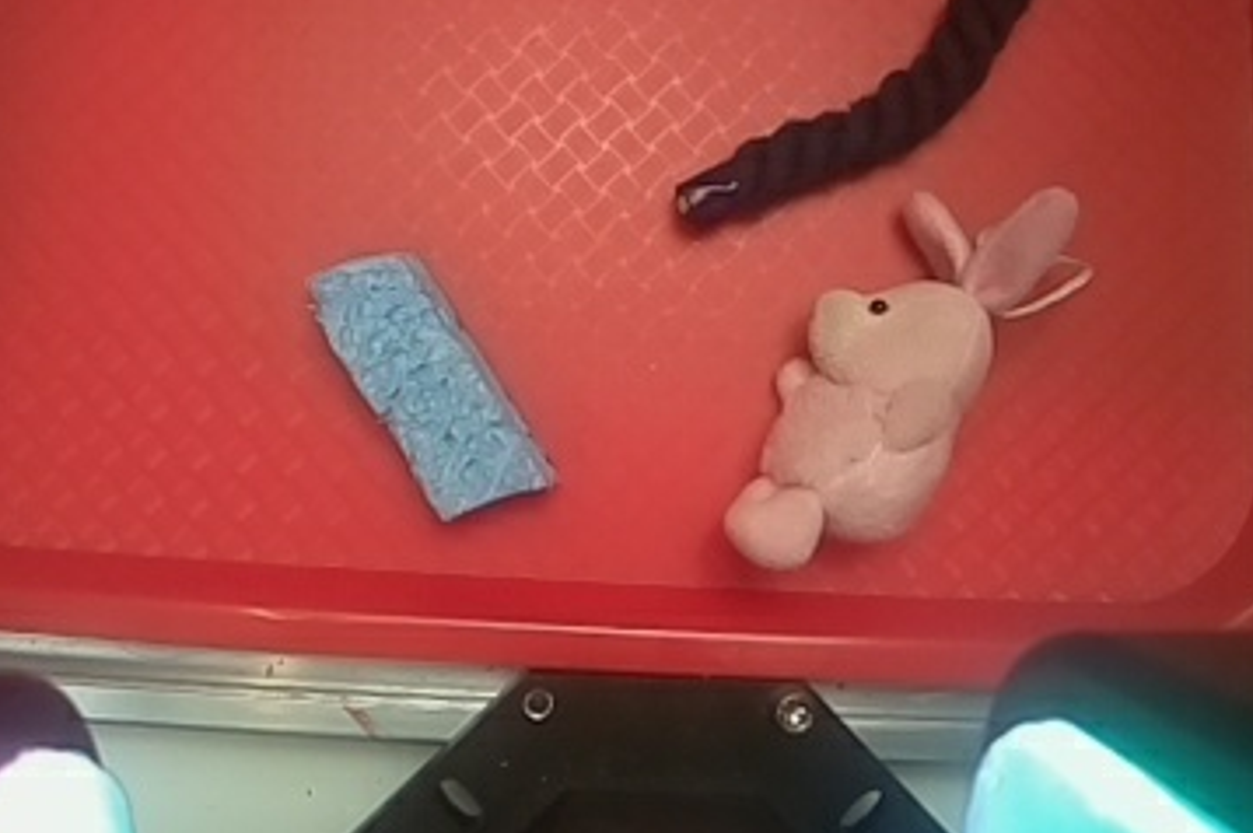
> Compared to 0.047 m, is the light-blue rectangular block wider? True or false?
false
> Say the depth of the bunny.
Roughly 0.258 m.
> What's the overall length of the light-blue rectangular block?
0.066 m.
> Estimate how far from the lens the light-blue rectangular block is.
0.268 m from the camera.
